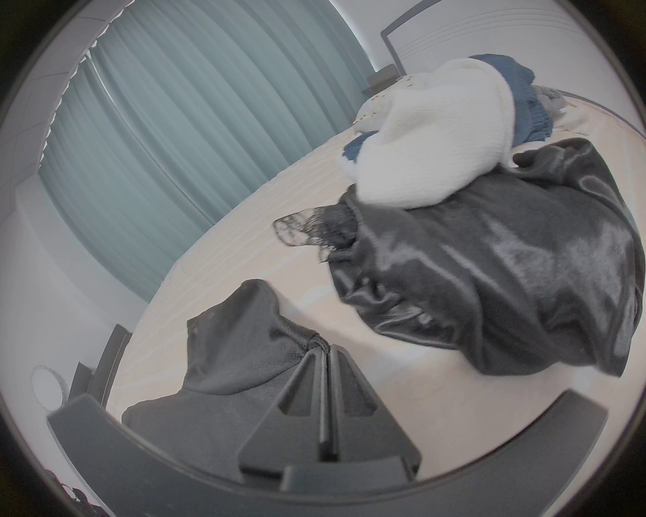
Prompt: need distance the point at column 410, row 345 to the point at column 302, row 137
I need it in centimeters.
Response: ~137.3 cm

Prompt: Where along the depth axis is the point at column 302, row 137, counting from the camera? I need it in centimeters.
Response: Around 109.0 cm.

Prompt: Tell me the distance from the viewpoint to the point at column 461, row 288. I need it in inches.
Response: It's 2.4 in away.

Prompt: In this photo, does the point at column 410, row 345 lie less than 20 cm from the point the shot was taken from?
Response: yes

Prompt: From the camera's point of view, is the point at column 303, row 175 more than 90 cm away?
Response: no

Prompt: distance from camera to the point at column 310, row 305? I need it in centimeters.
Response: Approximately 14.4 cm.

